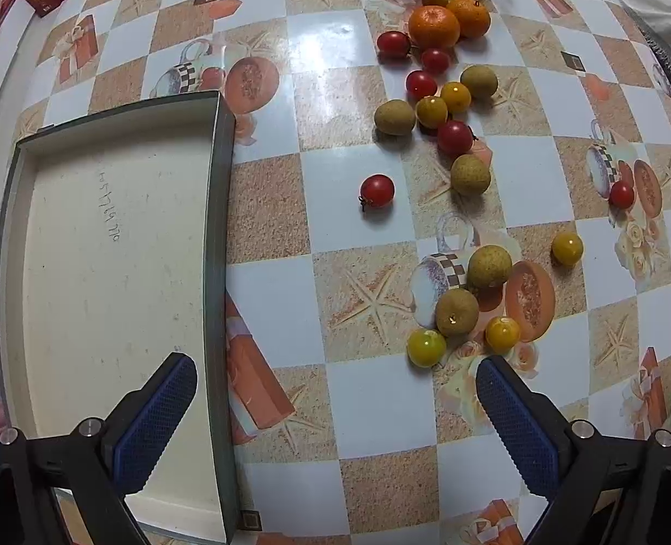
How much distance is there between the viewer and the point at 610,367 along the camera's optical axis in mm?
189

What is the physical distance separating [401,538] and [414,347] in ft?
0.500

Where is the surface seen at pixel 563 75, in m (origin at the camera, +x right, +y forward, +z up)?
(0.200, 0.206, 0.169)

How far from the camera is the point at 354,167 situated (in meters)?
0.204

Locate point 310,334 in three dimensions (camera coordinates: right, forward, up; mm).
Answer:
(-15, 198, -37)

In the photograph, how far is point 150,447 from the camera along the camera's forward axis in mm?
73

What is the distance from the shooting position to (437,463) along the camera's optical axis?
190mm

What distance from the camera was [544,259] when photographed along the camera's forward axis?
197mm

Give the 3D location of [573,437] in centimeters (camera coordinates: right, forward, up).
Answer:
(5.8, 6.0, -4.1)

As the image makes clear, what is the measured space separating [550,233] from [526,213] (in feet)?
0.078

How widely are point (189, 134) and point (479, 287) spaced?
21.5 cm

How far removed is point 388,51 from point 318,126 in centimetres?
7.8

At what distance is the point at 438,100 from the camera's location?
188mm

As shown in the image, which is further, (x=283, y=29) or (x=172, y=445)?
(x=283, y=29)

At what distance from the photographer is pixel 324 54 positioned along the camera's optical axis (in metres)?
0.211

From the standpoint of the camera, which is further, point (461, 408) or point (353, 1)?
point (353, 1)

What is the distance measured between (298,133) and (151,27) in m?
0.205

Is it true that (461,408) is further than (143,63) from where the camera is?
No

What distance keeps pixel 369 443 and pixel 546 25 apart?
39.0 cm

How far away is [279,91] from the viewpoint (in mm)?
210

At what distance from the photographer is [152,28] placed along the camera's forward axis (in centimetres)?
22.0
